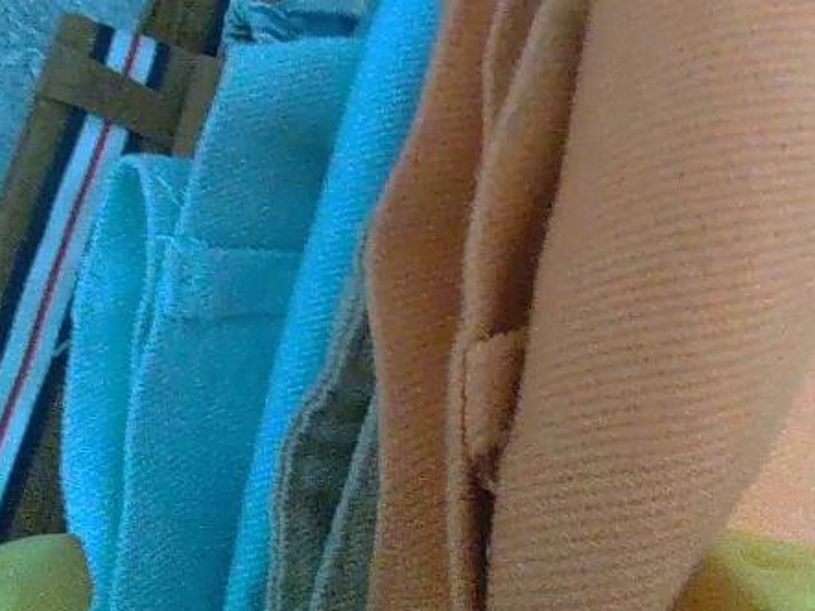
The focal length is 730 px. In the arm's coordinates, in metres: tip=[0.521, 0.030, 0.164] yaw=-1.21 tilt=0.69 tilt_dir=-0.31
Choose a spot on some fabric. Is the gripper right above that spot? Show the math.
Fabric: pixel (181, 305)
Going straight down, the gripper lands at: (365, 569)
Gap right in the image: about -0.017 m
Gap up in the image: about 0.035 m
Image right, in the arm's axes = (cos(yaw), sin(yaw)) = (cos(-1.21), sin(-1.21)) = (0.353, -0.936)
Image up, in the arm's axes = (-sin(yaw), cos(yaw)) = (0.936, 0.353)
Move = gap right * image right + gap up * image up = -0.017 * (0.353, -0.936) + 0.035 * (0.936, 0.353) = (0.027, 0.028) m
Target = tip + move = (0.521, 0.030) + (0.027, 0.028) = (0.548, 0.058) m
Distance to move = sqrt(0.027^2 + 0.028^2) = 0.039 m
Lined up (within 0.02 m)? 0.039 >= 0.02, so no
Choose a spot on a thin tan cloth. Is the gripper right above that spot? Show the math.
Thin tan cloth: pixel (742, 130)
Going straight down, the gripper lands at: (365, 569)
Gap right in the image: about 0.016 m
Gap up in the image: about 0.047 m
Image right, in the arm's axes = (cos(yaw), sin(yaw)) = (cos(-1.21), sin(-1.21)) = (0.353, -0.936)
Image up, in the arm's axes = (-sin(yaw), cos(yaw)) = (0.936, 0.353)
Move = gap right * image right + gap up * image up = 0.016 * (0.353, -0.936) + 0.047 * (0.936, 0.353) = (0.050, 0.002) m
Target = tip + move = (0.521, 0.030) + (0.050, 0.002) = (0.571, 0.032) m
Distance to move = sqrt(0.050^2 + 0.002^2) = 0.050 m
Lined up (within 0.02 m)? 0.050 >= 0.02, so no
